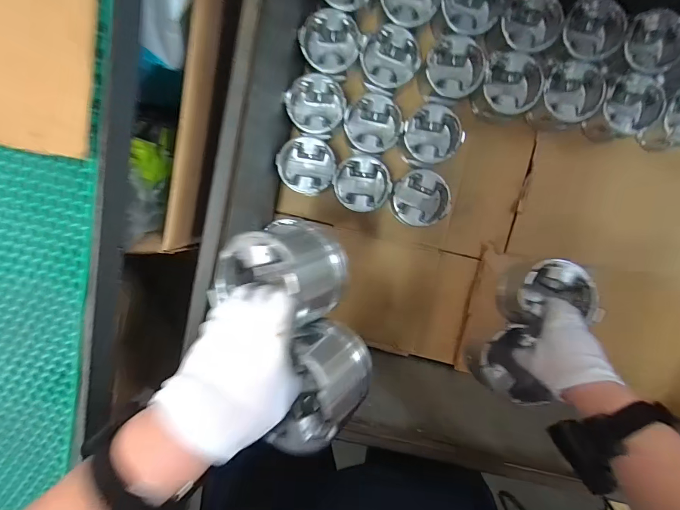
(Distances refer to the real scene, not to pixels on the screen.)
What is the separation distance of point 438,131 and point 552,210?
0.499 metres

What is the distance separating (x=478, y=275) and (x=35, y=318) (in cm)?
70.9

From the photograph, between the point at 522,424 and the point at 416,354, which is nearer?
the point at 522,424

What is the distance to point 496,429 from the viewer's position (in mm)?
533

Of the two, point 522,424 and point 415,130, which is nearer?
point 522,424

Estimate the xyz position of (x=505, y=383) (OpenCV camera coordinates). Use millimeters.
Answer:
(217, 169, 451)

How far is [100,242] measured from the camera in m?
0.318

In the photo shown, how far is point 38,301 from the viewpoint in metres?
0.339

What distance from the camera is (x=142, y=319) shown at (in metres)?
0.762

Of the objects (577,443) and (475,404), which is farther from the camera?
(475,404)

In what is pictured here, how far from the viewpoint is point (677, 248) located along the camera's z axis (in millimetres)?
806

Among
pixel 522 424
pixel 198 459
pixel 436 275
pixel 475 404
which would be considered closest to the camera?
pixel 198 459

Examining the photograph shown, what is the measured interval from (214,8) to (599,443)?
657 mm

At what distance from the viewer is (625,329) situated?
928 mm

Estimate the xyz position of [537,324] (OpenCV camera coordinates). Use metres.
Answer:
(0.265, 0.093, 0.460)

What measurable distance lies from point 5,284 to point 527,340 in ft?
1.961

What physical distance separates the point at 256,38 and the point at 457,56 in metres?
0.400

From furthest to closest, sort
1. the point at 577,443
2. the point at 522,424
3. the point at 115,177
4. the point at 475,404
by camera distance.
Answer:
the point at 475,404, the point at 522,424, the point at 577,443, the point at 115,177

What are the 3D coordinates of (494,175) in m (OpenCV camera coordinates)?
(0.316, -0.162, 0.702)

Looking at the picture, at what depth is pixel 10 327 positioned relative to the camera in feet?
1.132

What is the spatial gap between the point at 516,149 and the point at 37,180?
0.756 meters

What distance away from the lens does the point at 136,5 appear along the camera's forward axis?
325mm

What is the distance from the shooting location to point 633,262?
0.898 m
